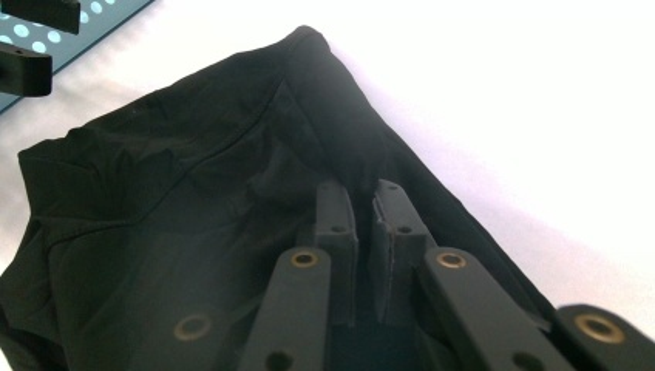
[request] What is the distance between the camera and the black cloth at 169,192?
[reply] Approx. 18.6 centimeters.
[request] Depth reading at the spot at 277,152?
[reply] Approx. 18.6 centimeters.
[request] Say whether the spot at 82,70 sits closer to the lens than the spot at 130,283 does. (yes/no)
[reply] No.
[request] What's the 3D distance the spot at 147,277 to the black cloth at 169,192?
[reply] Approx. 4.6 centimeters.
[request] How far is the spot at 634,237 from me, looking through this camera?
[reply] Approx. 13.6 centimeters.
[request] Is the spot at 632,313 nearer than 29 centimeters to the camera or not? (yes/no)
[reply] Yes.
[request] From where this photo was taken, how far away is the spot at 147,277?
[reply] Approx. 16.8 centimeters.
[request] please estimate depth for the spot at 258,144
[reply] Approx. 19.2 centimeters.
